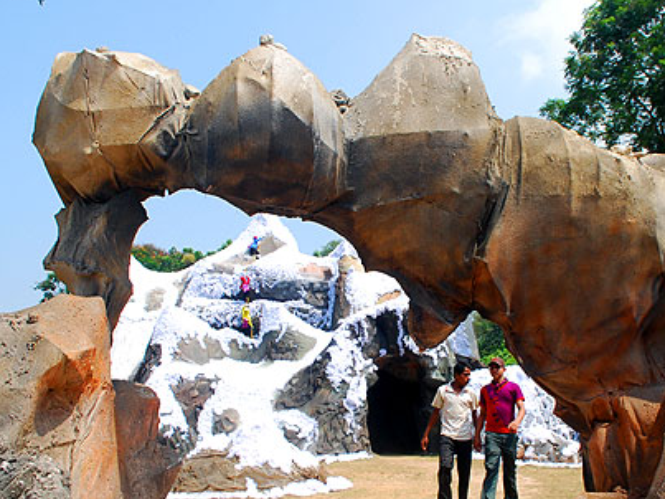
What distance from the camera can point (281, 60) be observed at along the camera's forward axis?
13.5ft

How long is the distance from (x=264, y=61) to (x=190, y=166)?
0.64 metres

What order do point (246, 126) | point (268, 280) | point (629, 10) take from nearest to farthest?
point (246, 126), point (629, 10), point (268, 280)

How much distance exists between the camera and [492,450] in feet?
22.1

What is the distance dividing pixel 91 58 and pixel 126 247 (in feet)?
3.16

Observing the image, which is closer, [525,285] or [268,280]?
[525,285]

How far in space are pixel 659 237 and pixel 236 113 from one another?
2416 mm

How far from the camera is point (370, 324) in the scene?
14.6 m

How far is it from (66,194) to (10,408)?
1636 millimetres

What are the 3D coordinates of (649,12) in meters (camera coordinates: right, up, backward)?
(6.07, 4.54, -15.09)

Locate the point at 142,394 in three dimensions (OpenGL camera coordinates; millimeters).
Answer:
(-958, -732, -4089)

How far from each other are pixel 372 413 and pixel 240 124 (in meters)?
14.6

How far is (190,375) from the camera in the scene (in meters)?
12.6

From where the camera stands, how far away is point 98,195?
13.9 ft

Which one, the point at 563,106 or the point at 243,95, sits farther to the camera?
the point at 563,106

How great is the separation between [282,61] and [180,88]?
0.55 metres

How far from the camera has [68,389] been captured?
3.19 meters

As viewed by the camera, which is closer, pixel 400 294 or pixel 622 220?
pixel 622 220

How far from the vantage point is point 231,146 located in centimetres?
403

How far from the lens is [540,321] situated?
456 cm

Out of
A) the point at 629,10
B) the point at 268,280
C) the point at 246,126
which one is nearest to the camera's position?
the point at 246,126

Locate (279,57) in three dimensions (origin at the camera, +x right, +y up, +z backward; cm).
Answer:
(-27, 98, -413)

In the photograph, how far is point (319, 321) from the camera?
1742 centimetres
